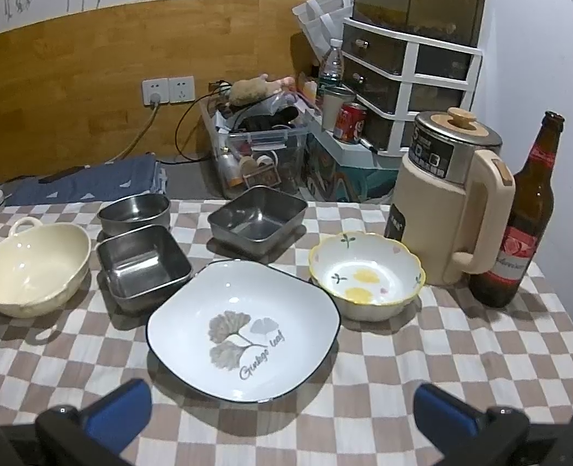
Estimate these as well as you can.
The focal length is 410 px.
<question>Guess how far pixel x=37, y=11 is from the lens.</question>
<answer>98.4 centimeters</answer>
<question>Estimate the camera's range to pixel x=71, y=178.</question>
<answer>117.1 centimeters</answer>
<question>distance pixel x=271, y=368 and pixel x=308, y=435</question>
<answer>9.0 centimeters</answer>
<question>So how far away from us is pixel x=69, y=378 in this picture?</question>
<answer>38.7 centimeters</answer>
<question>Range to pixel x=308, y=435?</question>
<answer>35.5 centimeters</answer>
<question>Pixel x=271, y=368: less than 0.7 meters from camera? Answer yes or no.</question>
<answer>Yes</answer>
